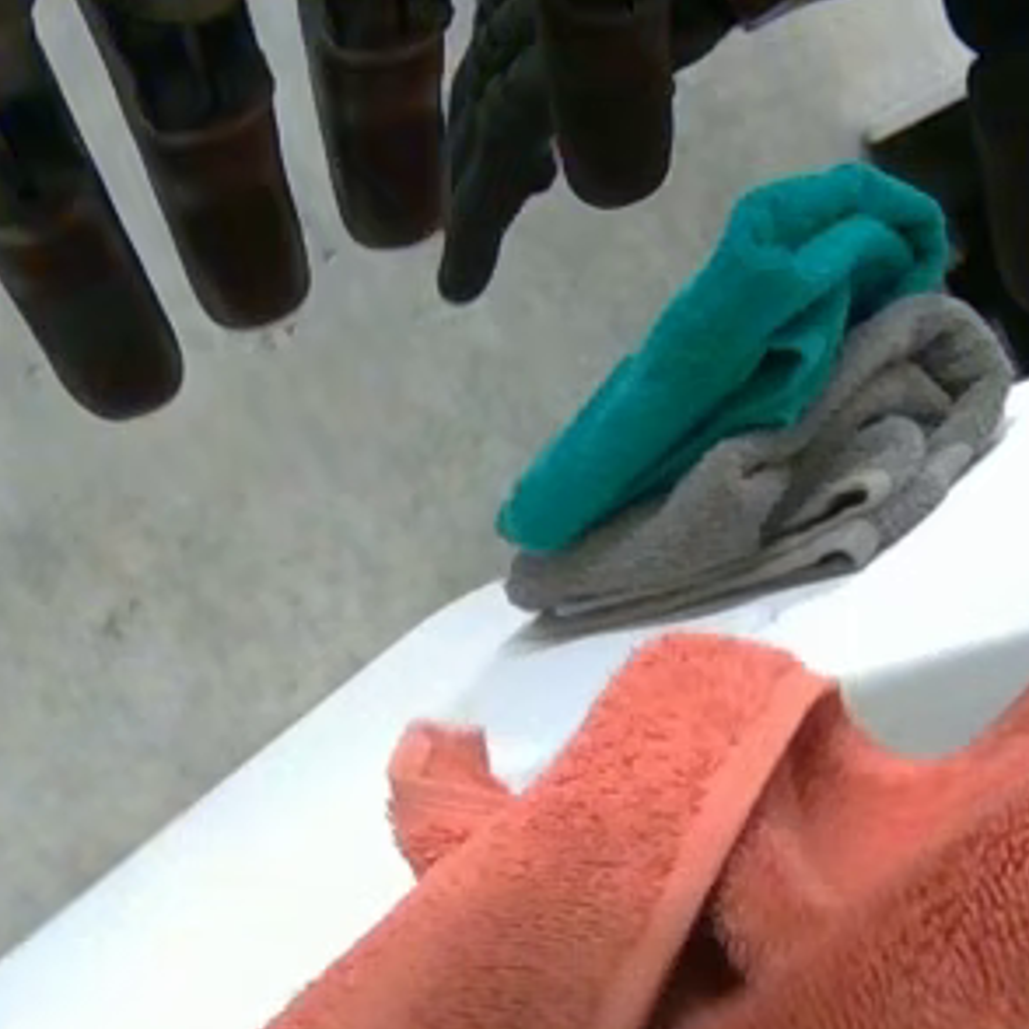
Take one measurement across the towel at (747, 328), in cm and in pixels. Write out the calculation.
Physical size ≈ 22.6 cm
Edge pixels: (515, 543), (901, 186)
Size in the image = √((901 - 515)² + (543 - 186)²) = 526 px
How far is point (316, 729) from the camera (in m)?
0.794
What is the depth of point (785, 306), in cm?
51.6
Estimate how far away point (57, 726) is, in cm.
72.0
